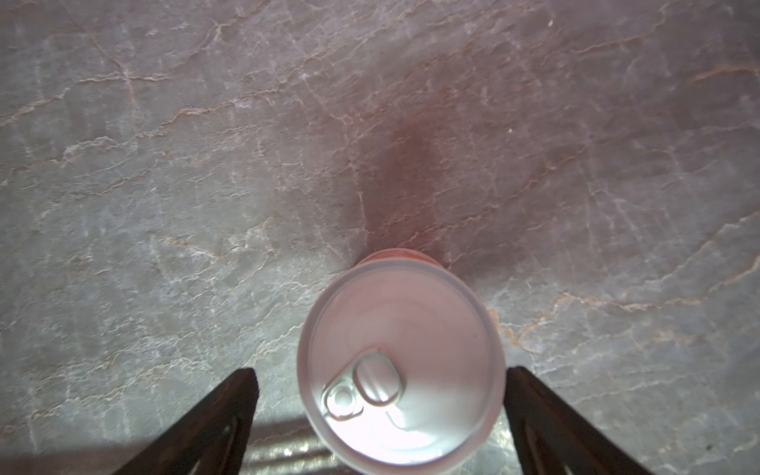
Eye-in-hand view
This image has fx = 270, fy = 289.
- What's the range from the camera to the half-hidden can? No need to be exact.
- ~10cm
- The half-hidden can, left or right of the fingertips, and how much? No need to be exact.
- right: 1cm
